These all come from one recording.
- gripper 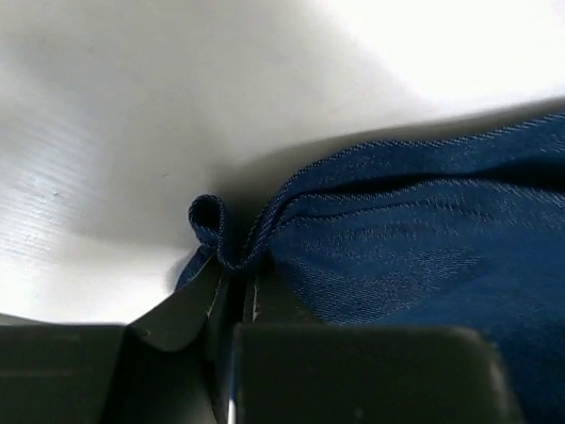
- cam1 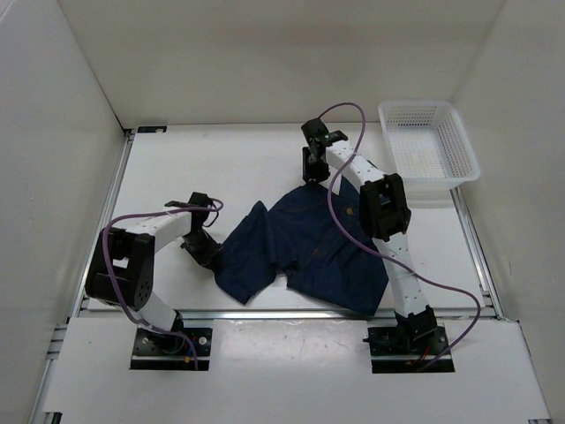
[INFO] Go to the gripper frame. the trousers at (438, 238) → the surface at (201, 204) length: 7.1 centimeters.
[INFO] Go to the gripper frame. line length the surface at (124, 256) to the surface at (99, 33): 9.1 centimeters.
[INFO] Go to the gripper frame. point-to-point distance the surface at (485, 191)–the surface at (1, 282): 17.7 centimeters.
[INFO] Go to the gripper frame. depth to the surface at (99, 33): 7.8 centimeters.
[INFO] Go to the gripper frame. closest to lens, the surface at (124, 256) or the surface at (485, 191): The surface at (485, 191).
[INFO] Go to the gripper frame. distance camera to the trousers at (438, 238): 12.7 centimeters.
